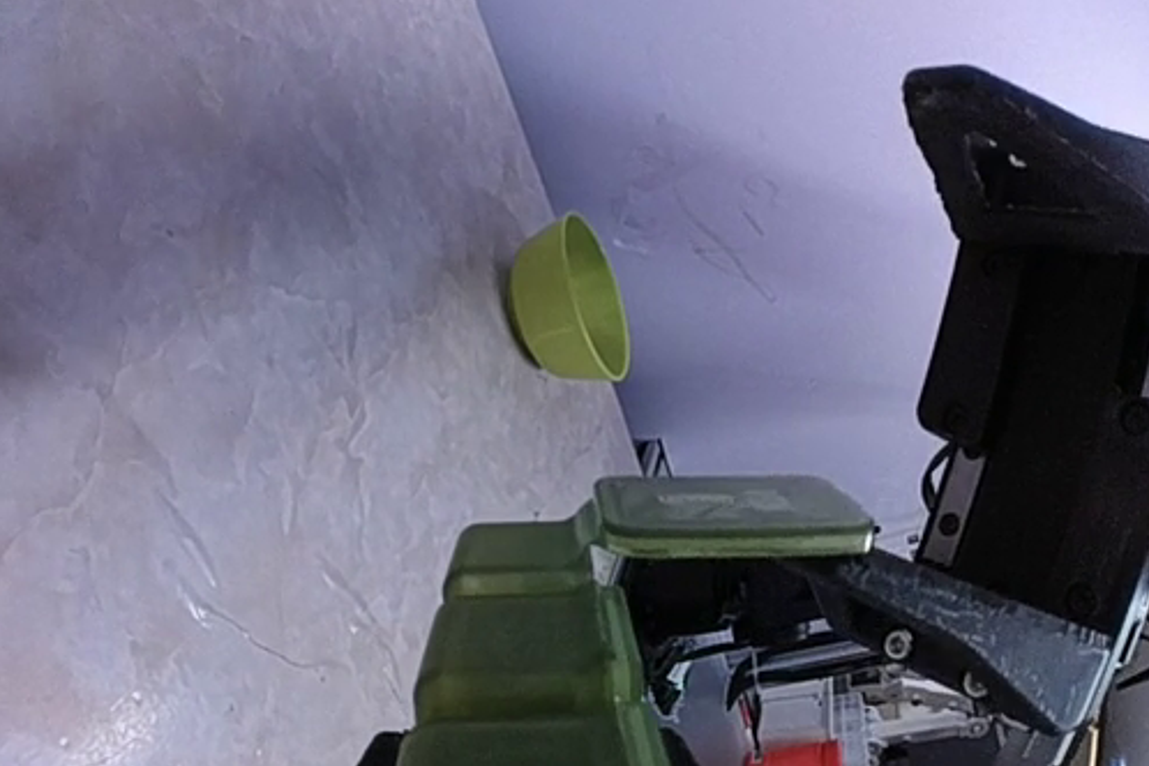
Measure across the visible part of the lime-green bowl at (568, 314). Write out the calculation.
Physical size: about 9.6 cm
Edges: (545, 231), (587, 380)
Apparent size = sqrt((587 - 545)^2 + (380 - 231)^2) = 155 px
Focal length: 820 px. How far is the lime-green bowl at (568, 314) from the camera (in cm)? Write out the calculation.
Distance = focal length * physical size / apparent size = 820 * 9.6 / 155 = 50.8 cm
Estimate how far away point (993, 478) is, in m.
0.16
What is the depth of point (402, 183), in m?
0.43
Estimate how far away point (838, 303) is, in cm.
70.0
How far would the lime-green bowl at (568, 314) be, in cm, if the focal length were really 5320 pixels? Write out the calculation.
Distance = focal length * physical size / apparent size = 5320 * 9.6 / 155 = 329.5 cm
